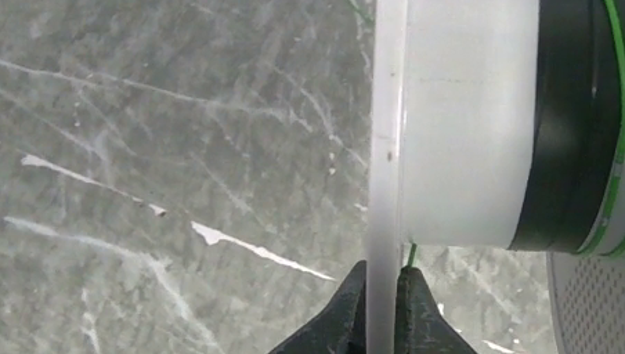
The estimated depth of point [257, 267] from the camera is 0.408 meters.
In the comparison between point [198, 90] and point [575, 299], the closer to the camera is point [575, 299].
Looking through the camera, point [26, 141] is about 0.420 meters away.
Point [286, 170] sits 0.421 meters from the camera.
